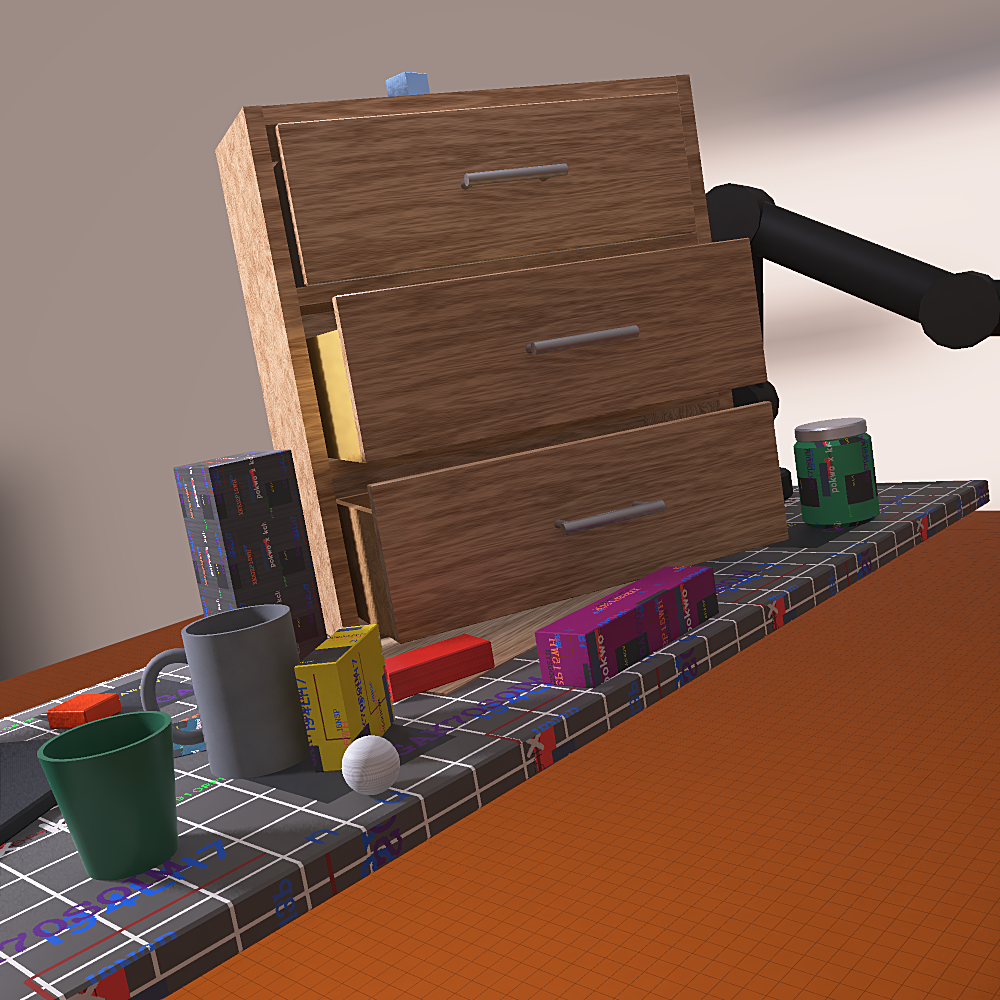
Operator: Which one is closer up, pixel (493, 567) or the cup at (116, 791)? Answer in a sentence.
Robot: Comparing pixel (493, 567) and the cup at (116, 791), the smaller distance from the camera belongs to the cup at (116, 791).
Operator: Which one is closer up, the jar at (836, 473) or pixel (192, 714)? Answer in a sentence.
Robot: Comparing the jar at (836, 473) and pixel (192, 714), the smaller distance from the camera belongs to pixel (192, 714).
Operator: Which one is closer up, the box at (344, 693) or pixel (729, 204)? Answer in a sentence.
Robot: Comparing the box at (344, 693) and pixel (729, 204), the smaller distance from the camera belongs to the box at (344, 693).
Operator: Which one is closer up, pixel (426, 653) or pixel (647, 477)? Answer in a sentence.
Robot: Comparing pixel (426, 653) and pixel (647, 477), the smaller distance from the camera belongs to pixel (426, 653).
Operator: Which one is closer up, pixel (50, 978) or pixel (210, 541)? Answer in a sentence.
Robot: Comparing pixel (50, 978) and pixel (210, 541), the smaller distance from the camera belongs to pixel (50, 978).
